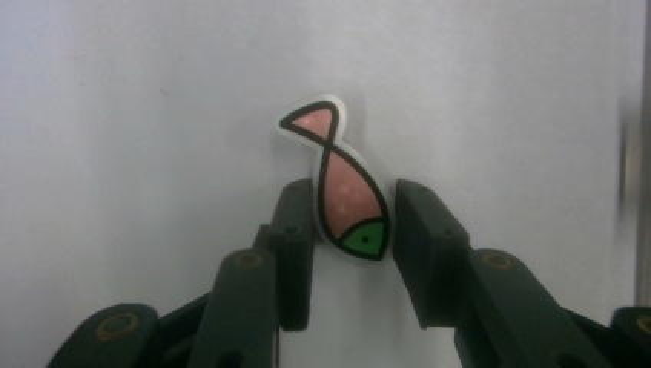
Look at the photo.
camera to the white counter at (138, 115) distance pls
10.7 centimetres

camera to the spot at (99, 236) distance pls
11.4 centimetres

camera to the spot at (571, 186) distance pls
10.8 centimetres

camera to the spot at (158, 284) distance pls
11.6 centimetres

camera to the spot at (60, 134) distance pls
10.9 centimetres

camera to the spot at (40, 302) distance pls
11.8 centimetres

